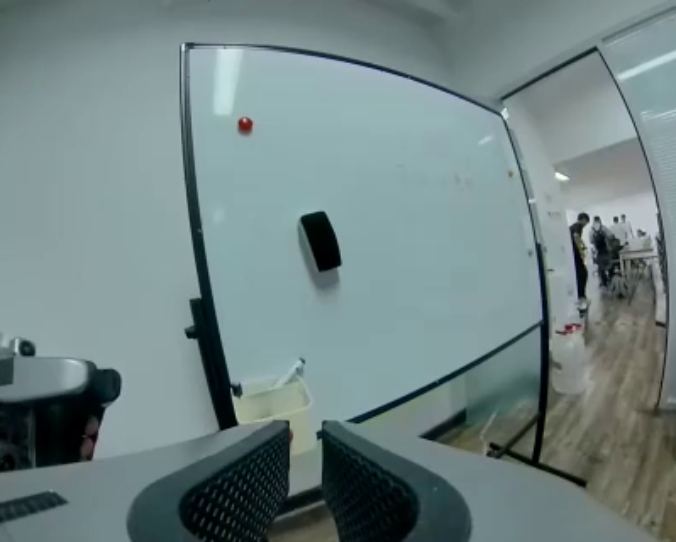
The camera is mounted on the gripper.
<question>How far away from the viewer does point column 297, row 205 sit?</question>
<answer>Approximately 0.497 m</answer>
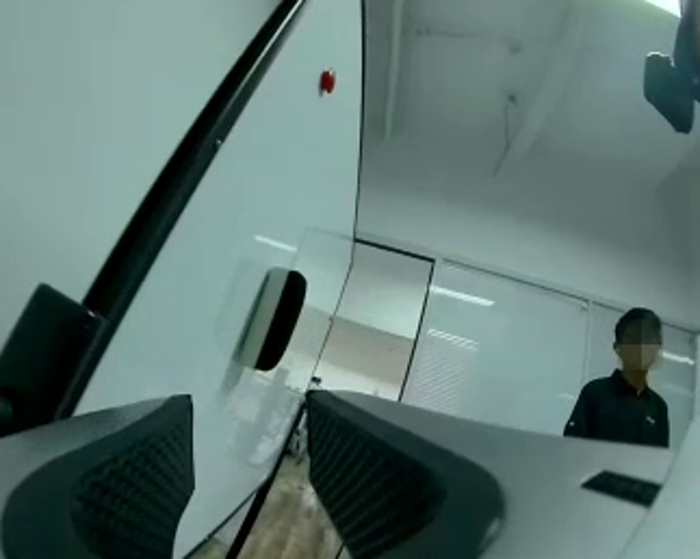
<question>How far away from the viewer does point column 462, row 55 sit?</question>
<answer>Approximately 2.148 m</answer>
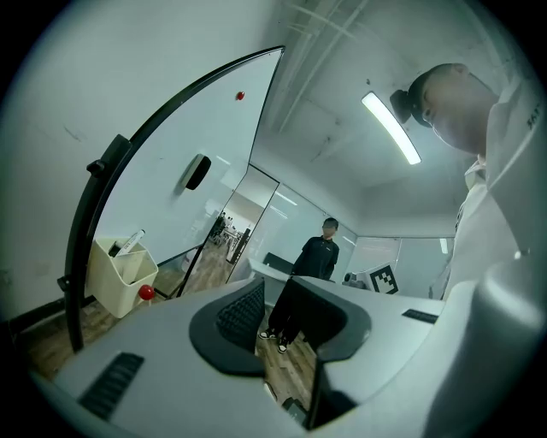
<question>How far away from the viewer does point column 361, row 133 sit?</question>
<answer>Approximately 1.800 m</answer>
